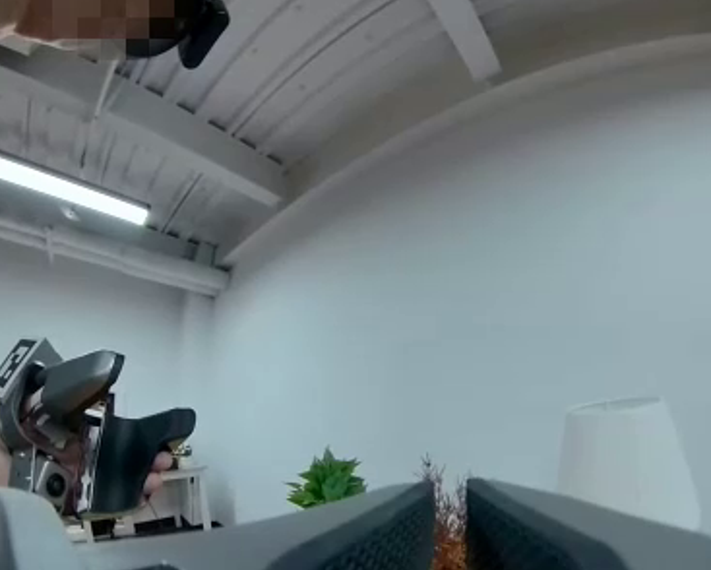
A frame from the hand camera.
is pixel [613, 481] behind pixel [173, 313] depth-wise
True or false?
False
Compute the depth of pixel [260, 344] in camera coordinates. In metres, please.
2.46
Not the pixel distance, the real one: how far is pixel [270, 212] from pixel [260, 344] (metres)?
1.09
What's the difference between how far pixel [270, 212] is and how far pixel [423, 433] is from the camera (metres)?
1.39
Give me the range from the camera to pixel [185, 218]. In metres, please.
3.20
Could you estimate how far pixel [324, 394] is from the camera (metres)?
1.75
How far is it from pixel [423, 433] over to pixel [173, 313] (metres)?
3.61
